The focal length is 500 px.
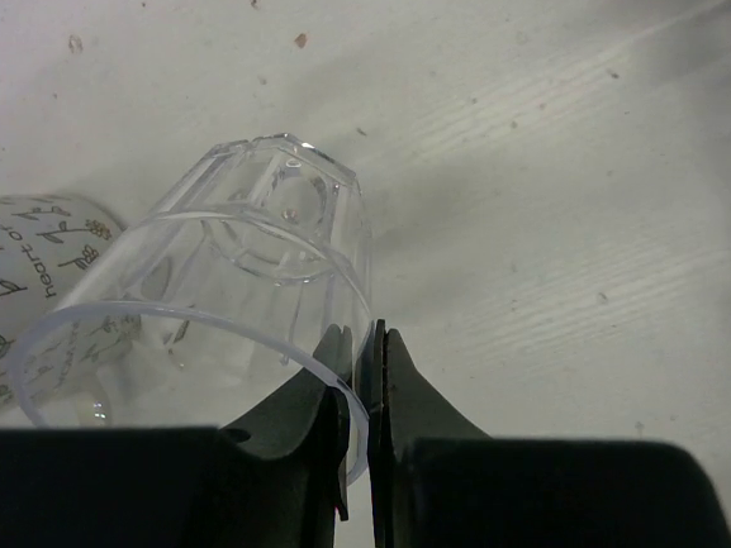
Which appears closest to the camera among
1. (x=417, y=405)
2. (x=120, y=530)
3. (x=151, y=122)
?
(x=120, y=530)

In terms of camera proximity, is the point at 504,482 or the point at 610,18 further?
the point at 610,18

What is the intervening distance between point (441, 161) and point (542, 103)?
0.158ft

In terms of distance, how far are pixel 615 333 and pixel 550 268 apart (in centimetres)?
4.2

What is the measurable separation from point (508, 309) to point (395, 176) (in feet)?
0.259

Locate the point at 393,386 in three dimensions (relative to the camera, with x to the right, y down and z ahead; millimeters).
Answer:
(5, 22, 96)

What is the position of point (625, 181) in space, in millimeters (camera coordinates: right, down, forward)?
(110, -39, 202)

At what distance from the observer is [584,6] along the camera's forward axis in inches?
7.54

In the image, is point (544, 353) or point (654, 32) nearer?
point (654, 32)

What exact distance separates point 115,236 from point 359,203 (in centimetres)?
11.8

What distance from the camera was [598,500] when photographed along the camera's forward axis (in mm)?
34

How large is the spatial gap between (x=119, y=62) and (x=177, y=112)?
0.117 feet

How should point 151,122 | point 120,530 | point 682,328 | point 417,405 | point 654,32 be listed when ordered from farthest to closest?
point 151,122 > point 682,328 > point 654,32 > point 417,405 > point 120,530

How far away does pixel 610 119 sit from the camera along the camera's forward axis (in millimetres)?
198

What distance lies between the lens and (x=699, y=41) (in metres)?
0.186

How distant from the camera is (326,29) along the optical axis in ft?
0.697

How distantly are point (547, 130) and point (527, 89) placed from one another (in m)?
0.019

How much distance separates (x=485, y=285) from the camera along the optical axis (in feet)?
0.730

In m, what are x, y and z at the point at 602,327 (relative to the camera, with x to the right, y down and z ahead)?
(0.107, 0.024, 0.217)

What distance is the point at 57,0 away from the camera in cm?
23.2

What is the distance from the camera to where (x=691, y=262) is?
0.204 meters

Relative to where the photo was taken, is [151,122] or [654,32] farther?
[151,122]

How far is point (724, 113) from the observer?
0.190m
